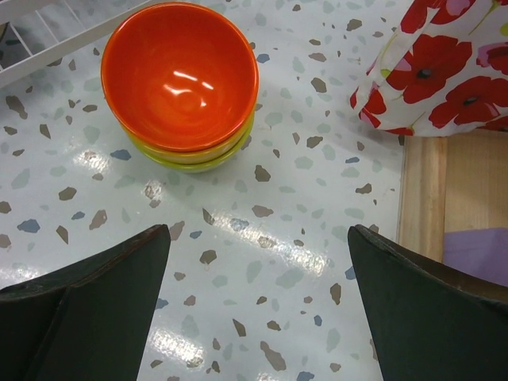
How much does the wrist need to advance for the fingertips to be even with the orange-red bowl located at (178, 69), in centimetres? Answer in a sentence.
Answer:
Projected onto the approach axis, the distance from the fingertips to the orange-red bowl located at (178, 69) comes to 15.6 cm.
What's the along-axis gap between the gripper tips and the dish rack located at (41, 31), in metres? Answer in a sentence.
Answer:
For the fingertips to be even with the dish rack located at (41, 31), the arm must advance 0.264 m.
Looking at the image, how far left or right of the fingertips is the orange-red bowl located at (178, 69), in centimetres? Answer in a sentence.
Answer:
The lateral move that lines the hand up with the orange-red bowl located at (178, 69) is 6.4 cm to the left.
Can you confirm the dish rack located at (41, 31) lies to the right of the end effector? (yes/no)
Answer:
No.
